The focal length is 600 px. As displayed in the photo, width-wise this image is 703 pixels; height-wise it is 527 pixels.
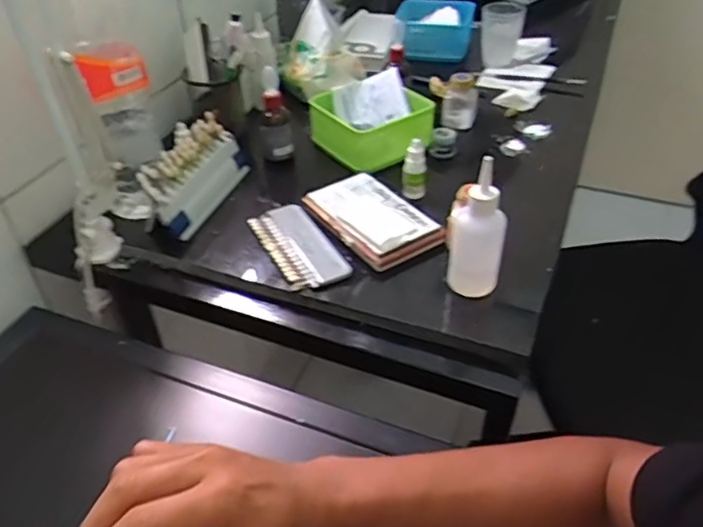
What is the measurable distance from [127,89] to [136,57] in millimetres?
38

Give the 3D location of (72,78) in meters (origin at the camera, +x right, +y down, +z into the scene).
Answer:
(-0.279, -0.184, 0.593)

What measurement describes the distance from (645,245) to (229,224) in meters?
0.88

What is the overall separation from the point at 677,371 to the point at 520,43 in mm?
626

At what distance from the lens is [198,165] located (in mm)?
746

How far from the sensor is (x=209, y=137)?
762mm

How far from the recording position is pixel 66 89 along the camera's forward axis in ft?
1.97

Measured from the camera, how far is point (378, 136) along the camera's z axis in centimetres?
81.1

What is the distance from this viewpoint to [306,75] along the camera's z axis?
94.5 centimetres

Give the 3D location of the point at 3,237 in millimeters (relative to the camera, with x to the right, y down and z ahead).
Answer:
(-437, -33, 740)

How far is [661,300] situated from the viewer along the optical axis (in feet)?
3.59

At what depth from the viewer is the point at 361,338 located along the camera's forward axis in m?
0.62

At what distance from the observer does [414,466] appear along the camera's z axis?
441 millimetres

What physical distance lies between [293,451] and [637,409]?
69.3 cm

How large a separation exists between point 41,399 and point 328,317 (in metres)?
0.29

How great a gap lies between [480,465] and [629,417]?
687mm

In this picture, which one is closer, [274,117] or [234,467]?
[234,467]

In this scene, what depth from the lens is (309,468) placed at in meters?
0.42

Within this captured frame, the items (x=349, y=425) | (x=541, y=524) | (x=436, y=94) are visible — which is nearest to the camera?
(x=541, y=524)

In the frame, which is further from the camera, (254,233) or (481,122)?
(481,122)

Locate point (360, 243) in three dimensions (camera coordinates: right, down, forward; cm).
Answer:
(0.9, -2.2, 66.5)

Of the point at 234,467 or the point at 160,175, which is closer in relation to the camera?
the point at 234,467

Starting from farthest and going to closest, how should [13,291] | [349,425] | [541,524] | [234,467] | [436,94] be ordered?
[436,94] → [13,291] → [349,425] → [541,524] → [234,467]
